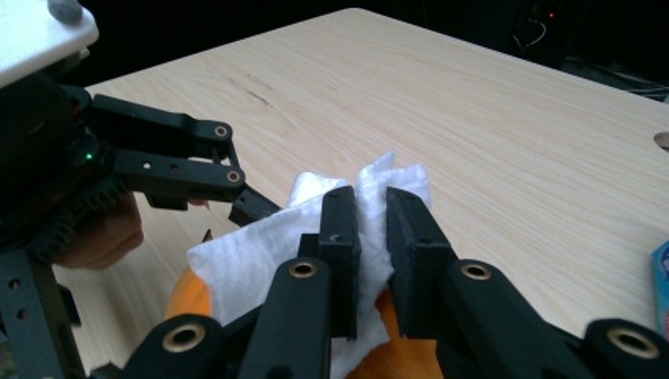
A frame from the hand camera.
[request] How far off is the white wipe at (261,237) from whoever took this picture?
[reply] Measured from the camera, the white wipe at (261,237) is 10.1 cm away.
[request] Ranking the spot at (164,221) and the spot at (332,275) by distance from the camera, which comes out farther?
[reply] As for the spot at (164,221) and the spot at (332,275), the farther away is the spot at (164,221).
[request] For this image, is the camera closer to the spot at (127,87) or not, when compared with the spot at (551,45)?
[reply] Yes
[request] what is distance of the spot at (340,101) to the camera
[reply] The camera sees the spot at (340,101) at a depth of 40.3 cm.
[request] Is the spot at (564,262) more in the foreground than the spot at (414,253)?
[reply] No
